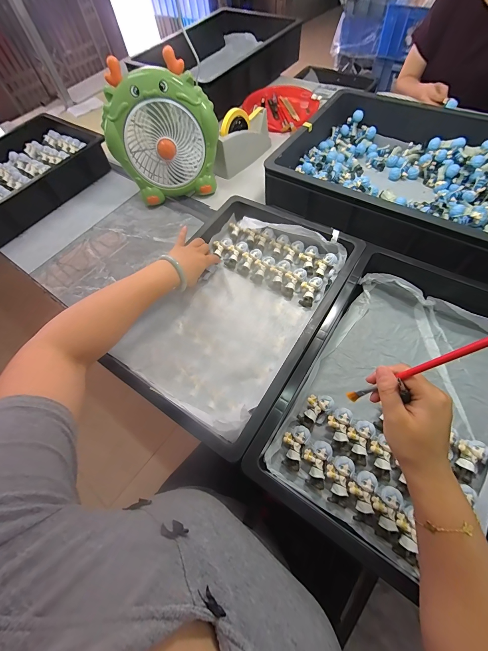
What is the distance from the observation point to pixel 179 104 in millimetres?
557

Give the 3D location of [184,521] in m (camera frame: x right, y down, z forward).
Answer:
(-0.057, 0.187, 0.248)

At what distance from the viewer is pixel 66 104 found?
102.5cm

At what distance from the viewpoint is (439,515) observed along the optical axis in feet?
0.729

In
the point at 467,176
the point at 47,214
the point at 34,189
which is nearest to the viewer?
the point at 467,176

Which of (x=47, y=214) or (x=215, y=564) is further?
(x=47, y=214)

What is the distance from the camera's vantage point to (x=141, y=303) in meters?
0.384

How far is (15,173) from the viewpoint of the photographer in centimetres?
72.8

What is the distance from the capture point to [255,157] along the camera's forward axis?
2.604 feet

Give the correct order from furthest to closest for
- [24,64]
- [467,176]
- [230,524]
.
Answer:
[24,64], [467,176], [230,524]

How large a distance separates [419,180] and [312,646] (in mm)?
879

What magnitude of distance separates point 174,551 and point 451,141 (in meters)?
0.935

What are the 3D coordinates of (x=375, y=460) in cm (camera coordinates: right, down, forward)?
(19.7, 20.1, 38.7)

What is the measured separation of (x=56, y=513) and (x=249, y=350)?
32.0 cm

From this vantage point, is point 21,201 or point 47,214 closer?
point 21,201

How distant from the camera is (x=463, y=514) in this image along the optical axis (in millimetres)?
220

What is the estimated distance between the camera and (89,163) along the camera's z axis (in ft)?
2.460

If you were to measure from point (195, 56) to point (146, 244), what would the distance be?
1.047 metres

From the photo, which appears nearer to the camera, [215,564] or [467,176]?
[215,564]

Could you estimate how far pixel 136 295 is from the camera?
0.378 m

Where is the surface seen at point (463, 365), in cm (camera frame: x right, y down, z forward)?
(38.6, 7.0, 45.5)

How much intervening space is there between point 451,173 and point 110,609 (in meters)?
0.902

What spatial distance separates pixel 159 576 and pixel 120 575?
0.101ft
